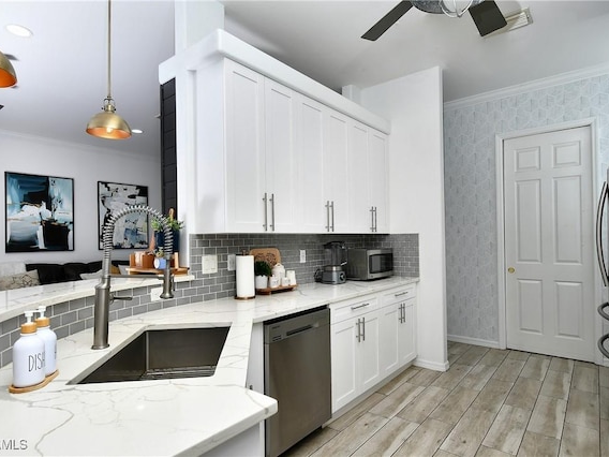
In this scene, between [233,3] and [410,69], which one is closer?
[233,3]

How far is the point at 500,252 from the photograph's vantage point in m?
4.15

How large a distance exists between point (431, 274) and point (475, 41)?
6.76ft

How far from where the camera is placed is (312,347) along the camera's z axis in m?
2.29

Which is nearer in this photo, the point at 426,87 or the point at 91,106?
the point at 426,87

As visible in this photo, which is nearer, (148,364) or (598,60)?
(148,364)

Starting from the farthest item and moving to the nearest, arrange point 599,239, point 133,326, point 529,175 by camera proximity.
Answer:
point 529,175, point 599,239, point 133,326

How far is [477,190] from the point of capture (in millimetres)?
4313

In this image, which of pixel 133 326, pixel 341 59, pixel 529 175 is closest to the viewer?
pixel 133 326

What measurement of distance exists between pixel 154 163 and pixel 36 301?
624 cm

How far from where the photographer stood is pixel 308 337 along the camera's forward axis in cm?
226

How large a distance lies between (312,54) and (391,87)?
104 cm

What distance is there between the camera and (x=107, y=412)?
860mm

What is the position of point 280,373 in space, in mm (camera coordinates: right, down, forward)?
(-135, 807, 2076)

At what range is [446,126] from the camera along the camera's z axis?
15.0ft

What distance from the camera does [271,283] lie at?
2.69 metres

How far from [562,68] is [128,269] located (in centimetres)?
421

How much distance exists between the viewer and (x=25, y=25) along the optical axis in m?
2.73

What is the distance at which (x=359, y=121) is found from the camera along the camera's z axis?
3.42 meters

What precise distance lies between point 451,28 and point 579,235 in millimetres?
2392

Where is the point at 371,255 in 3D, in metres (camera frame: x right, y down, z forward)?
(0.61, 0.25, 3.41)

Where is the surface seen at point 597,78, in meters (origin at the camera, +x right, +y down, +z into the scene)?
(2.81, -1.43, 3.65)

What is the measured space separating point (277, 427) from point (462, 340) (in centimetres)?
308
